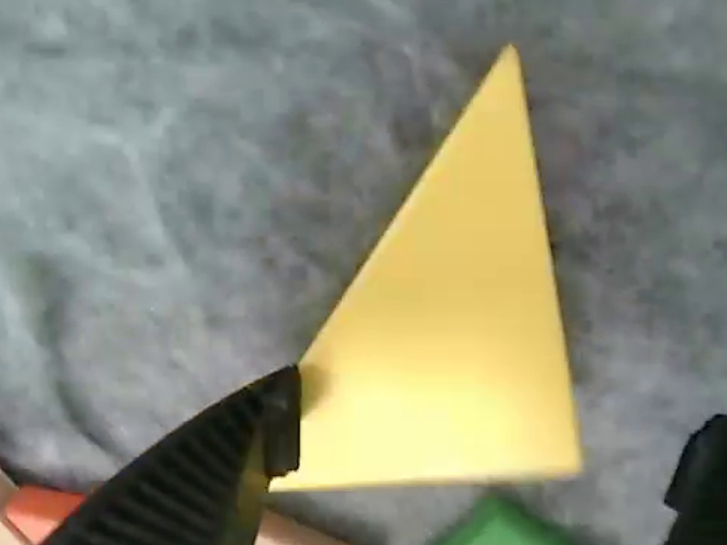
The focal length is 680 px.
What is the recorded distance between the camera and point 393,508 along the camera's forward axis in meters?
0.14

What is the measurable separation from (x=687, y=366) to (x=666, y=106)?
1.87 inches

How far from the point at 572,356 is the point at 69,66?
0.325ft

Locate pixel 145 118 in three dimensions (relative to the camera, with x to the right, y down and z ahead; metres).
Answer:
(-0.035, -0.025, 0.109)

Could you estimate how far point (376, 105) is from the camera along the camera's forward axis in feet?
0.35

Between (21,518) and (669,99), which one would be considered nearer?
(669,99)

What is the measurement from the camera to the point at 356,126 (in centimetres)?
10.9

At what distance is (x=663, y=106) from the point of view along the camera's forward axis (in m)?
0.11

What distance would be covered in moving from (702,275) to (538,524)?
5.8 centimetres

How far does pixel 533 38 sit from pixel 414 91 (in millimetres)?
19

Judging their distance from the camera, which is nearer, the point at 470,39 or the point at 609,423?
the point at 470,39

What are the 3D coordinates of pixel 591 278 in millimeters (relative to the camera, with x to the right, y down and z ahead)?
(39, 1, 119)

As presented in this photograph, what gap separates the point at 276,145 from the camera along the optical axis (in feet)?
0.36

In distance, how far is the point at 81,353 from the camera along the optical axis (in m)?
0.13

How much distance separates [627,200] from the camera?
114mm

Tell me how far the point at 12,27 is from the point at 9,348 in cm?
5.9

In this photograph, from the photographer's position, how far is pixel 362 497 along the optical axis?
140mm

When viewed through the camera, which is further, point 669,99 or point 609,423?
point 609,423

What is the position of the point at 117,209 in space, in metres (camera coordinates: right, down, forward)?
(-0.042, -0.011, 0.115)

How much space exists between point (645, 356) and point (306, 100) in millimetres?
75

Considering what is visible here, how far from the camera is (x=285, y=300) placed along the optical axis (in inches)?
4.78
